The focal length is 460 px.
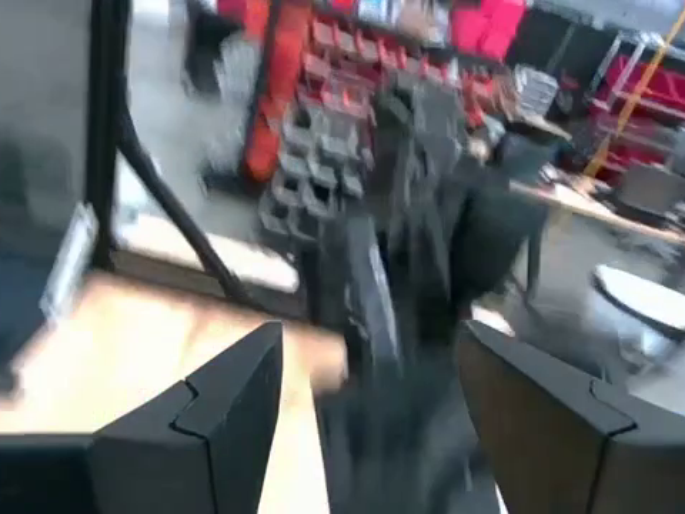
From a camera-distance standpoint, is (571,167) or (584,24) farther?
(584,24)

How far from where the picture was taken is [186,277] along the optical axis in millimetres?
724

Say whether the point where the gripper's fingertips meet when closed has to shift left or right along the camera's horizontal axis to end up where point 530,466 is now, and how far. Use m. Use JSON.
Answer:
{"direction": "right", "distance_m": 0.024}

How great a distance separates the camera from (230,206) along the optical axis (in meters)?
2.73

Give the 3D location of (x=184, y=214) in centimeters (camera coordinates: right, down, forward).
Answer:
(-22.4, -6.0, 64.6)

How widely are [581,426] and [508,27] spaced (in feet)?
7.57

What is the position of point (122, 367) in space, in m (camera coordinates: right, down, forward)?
(-0.276, 0.138, 0.564)

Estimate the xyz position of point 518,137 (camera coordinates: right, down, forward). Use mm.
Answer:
(827, -561, 2206)

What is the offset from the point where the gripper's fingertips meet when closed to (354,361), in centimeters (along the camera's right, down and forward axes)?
(-0.2, 2.1, 6.6)

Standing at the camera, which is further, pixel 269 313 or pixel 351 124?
pixel 351 124

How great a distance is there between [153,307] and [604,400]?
685 millimetres

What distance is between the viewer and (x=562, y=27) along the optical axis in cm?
407.4

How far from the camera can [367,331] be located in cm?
17.0

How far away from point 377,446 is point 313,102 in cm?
226.6

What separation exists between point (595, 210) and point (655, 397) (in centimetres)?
108.8

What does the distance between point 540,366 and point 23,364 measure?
24.20 inches

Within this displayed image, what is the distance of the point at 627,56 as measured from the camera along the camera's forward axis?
3.93m

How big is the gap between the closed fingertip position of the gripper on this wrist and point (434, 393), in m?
0.06

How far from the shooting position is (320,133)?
2255mm

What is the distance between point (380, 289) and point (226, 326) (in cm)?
56.3

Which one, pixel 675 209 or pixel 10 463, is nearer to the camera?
pixel 10 463

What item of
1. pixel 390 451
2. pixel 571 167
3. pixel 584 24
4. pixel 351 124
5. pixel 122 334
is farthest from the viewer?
pixel 584 24

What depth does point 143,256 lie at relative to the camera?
736 mm

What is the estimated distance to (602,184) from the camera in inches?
101.57

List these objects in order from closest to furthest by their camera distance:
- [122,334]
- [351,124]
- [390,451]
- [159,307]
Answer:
1. [390,451]
2. [122,334]
3. [159,307]
4. [351,124]

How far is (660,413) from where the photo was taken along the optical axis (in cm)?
6.3

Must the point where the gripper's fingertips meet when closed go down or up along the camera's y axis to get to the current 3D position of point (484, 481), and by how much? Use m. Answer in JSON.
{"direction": "down", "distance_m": 0.061}
